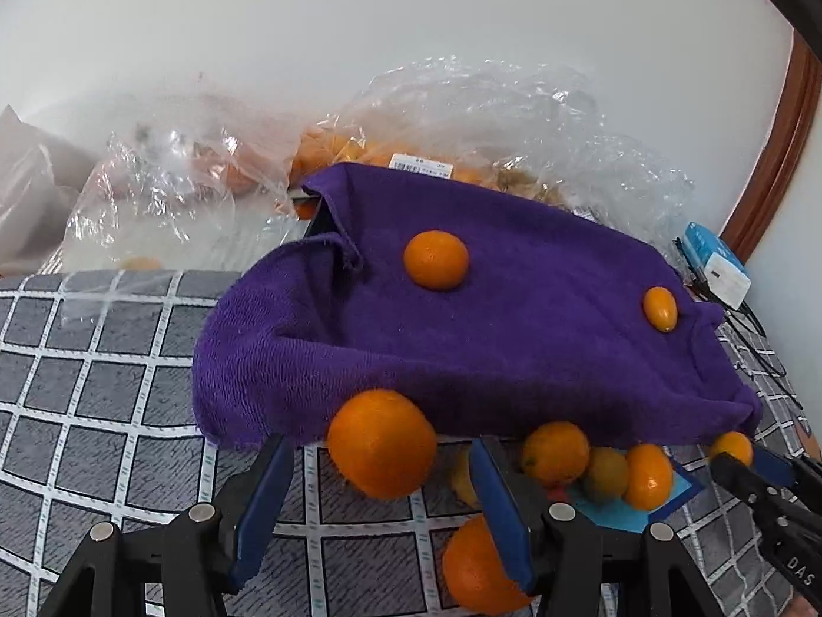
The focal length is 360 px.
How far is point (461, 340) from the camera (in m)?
0.197
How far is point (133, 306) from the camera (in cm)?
17.2
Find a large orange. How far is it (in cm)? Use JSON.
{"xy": [382, 444], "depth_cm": 11.9}
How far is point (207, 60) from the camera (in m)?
0.271
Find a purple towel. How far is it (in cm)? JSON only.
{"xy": [506, 323], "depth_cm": 21.5}
